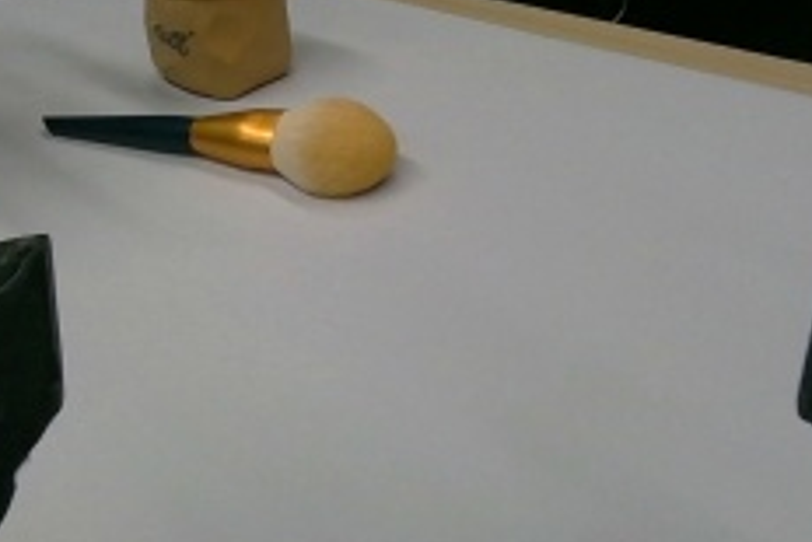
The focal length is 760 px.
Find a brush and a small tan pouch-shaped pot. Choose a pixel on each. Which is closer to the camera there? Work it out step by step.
Brush: pixel (320, 141), depth ≈ 31.9 cm
Small tan pouch-shaped pot: pixel (215, 19), depth ≈ 39.8 cm
Depths: 31.9 < 39.8
Answer: brush
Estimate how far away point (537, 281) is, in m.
0.277
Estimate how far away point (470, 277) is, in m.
0.281
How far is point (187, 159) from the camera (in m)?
0.369
